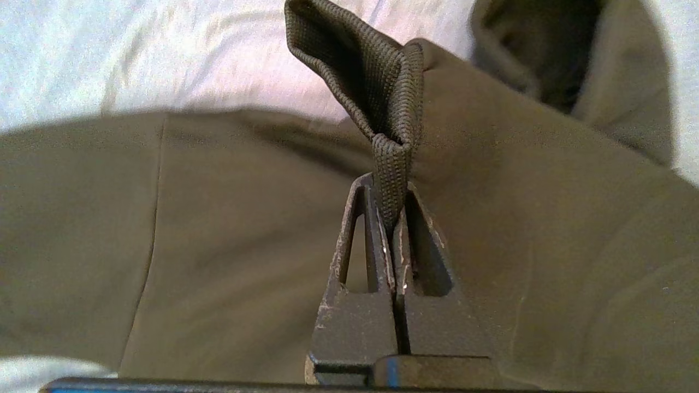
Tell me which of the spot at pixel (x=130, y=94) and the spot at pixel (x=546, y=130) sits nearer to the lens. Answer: spot at pixel (x=546, y=130)
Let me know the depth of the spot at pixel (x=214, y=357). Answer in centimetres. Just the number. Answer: 28.7
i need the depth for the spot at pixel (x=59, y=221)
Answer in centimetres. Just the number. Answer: 29.6
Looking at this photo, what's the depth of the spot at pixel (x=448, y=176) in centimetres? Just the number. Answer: 27.6
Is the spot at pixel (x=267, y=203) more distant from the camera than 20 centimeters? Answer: Yes
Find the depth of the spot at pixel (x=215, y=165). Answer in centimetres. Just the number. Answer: 30.3
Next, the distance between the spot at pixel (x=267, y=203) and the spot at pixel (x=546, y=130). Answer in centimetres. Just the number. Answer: 23.6
